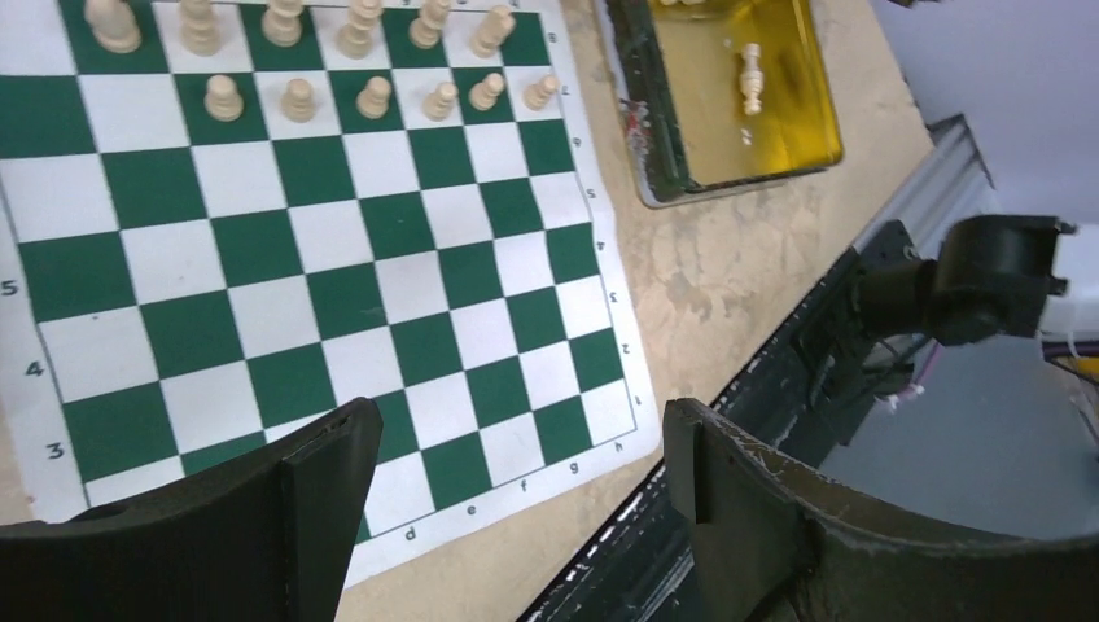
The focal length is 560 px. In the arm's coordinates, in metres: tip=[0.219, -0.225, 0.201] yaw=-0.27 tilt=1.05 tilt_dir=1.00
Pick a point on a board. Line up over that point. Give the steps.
Board: pixel (268, 266)
Spot straight below the gripper: (389, 403)
Error right in the picture: about -0.066 m
Error up in the picture: about 0.070 m
Picture right, in the arm's axes = (cos(yaw), sin(yaw)) = (cos(-0.27), sin(-0.27)) = (0.964, -0.267)
Picture up, in the arm's axes = (-sin(yaw), cos(yaw)) = (0.267, 0.964)
Move = error right * picture right + error up * picture up = -0.066 * (0.964, -0.267) + 0.070 * (0.267, 0.964) = (-0.045, 0.085) m
Target = tip + move = (0.219, -0.225) + (-0.045, 0.085) = (0.174, -0.140) m
Length of the move = sqrt((-0.045)^2 + 0.085^2) = 0.096 m
Lined up to begin with (within 0.02 m)? 0.096 >= 0.02, so no
